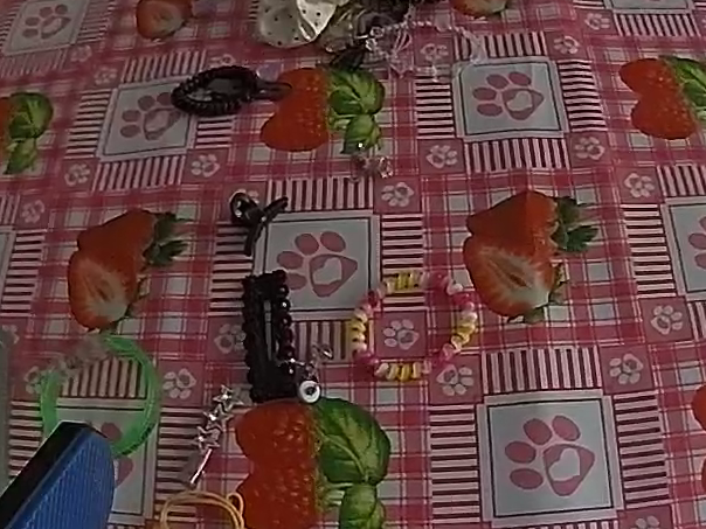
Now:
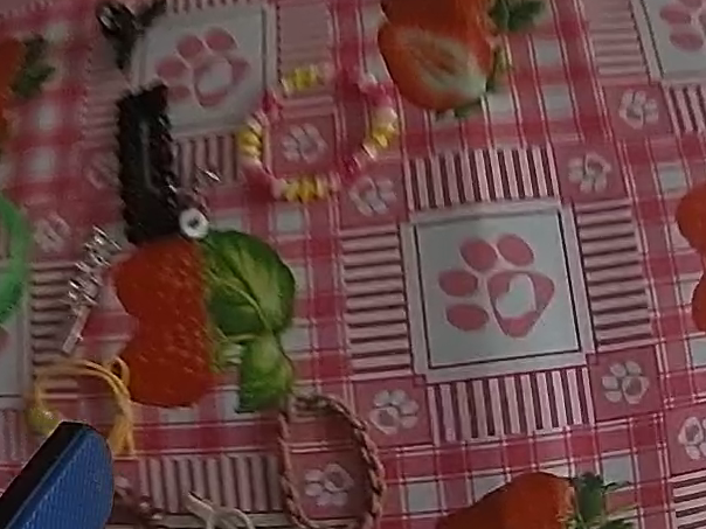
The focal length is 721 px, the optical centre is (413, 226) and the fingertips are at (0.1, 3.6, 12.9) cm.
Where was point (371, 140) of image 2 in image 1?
[457, 336]
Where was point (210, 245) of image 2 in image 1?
[321, 409]
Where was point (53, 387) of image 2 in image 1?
[175, 511]
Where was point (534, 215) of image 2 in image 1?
[582, 401]
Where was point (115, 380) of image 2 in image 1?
[232, 510]
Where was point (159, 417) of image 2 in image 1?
out of view
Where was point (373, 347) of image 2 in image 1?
[450, 498]
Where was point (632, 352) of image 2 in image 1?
[653, 509]
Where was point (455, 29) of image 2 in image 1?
[525, 249]
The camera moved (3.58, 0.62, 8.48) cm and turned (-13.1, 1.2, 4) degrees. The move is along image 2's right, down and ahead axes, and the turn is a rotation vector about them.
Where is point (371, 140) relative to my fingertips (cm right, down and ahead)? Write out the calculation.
Same point in image 1: (457, 336)
Lens distortion: small
Corrected for the turn = (457, 336) rotated by (13.1, -1.2, -4) degrees = (443, 168)
Parallax in x = 443 - 371 = 72 px
Pixels from centre = 443 - 413 = 30 px
Depth = (focal length · move right - pixels from centre · move ahead) / parallax = (721 · 3.58 - 30 · 8.48) / 72 = (2581.18 - 254.4) / 72 = 2326.78 / 72 = 32.3 cm
Right of the camera = (x - centre x) · depth / focal length = (371 - 413) · 32.3 / 721 = -1.9 cm
Down from the camera = (y - centre y) · depth / focal length = (140 - 226) · 32.3 / 721 = -3.9 cm
From the fingertips = (right, down, depth) - fingertips = (-1.9, -3.9, 32.3) - (0.1, 3.6, 12.9) = (-2.0, -7.5, 19.4) cm
Between the fingers? no
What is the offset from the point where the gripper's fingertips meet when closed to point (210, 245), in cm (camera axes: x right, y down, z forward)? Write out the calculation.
Same point in image 1: (321, 409)
Lens distortion: small
Corrected for the turn = (321, 409) rotated by (13.1, -1.2, -4) degrees = (316, 247)
Parallax in x = 316 - 210 = 106 px
Pixels from centre = 316 - 413 = -97 px
Depth = (focal length · move right - pixels from centre · move ahead) / parallax = (721 · 3.58 - (-97) · 8.48) / 106 = (2581.18 - (-822.56)) / 106 = 3403.74 / 106 = 32.1 cm
Right of the camera ≈ -9.3 cm
Down from the camera ≈ 0.9 cm
From the fingertips = (right, down, depth) - fingertips = (-9.3, 0.9, 32.1) - (0.1, 3.6, 12.9) = (-9.4, -2.7, 19.2) cm
Between the fingers? no
